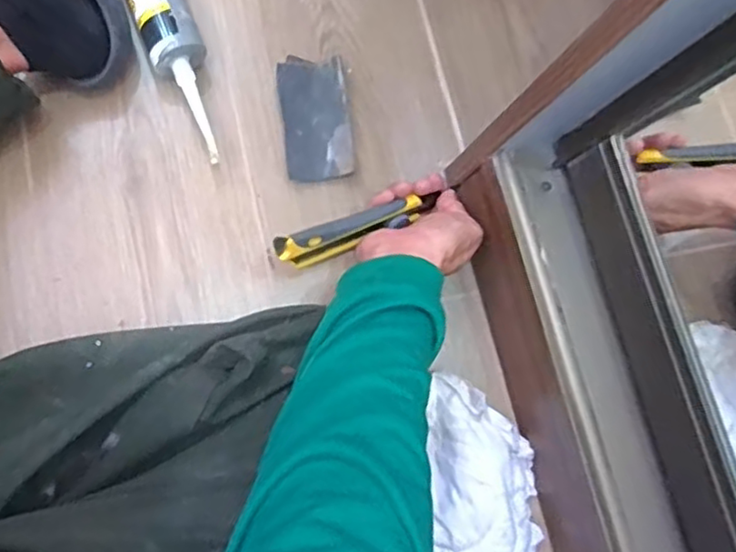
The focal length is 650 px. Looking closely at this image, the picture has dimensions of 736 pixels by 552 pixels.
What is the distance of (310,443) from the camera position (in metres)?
0.351

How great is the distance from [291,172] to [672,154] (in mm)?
320

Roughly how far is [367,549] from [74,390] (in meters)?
0.292

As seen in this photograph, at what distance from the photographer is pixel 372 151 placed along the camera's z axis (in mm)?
616

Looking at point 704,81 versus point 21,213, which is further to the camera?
point 21,213

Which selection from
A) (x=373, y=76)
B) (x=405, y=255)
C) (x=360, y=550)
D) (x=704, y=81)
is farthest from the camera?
(x=373, y=76)

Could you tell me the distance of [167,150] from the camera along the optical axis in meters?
0.579

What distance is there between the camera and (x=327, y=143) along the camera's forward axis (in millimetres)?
602

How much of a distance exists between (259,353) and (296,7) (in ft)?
1.203

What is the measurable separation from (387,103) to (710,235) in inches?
11.87

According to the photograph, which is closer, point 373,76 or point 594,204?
point 594,204

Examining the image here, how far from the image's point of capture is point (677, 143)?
60.9 centimetres

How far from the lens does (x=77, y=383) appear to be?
49.1cm

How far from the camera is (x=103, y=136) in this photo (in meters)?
0.569

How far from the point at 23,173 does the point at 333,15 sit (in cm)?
34.0

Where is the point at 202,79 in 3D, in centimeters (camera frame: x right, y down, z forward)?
(-16.0, -18.9, 59.4)

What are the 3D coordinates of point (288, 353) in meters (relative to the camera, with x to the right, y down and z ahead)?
(-0.060, 0.054, 0.465)

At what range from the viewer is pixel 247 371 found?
1.427 ft

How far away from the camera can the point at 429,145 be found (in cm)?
62.7

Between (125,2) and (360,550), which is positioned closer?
(360,550)

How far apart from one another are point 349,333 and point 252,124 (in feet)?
0.875

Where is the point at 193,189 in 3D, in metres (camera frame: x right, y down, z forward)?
(-0.163, -0.081, 0.581)

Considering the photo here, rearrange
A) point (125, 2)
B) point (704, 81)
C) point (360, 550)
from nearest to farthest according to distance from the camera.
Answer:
point (360, 550) → point (704, 81) → point (125, 2)
